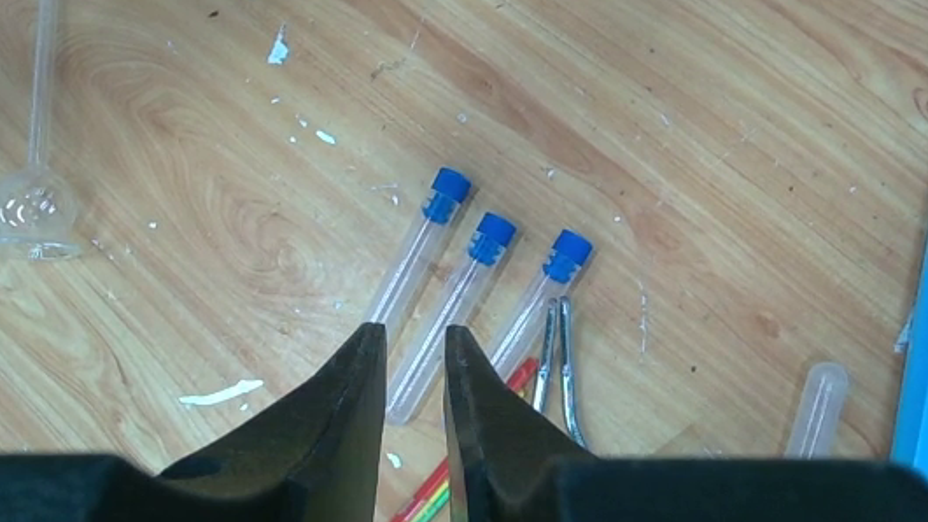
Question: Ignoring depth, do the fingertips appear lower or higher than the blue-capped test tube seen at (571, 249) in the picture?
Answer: lower

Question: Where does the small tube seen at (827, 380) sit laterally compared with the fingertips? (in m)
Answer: 0.135 m to the right

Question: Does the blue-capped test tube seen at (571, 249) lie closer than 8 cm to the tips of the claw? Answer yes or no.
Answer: no

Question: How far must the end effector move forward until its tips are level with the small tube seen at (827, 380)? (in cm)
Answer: ~3.2 cm

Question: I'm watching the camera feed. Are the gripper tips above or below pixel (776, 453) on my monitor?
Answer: above

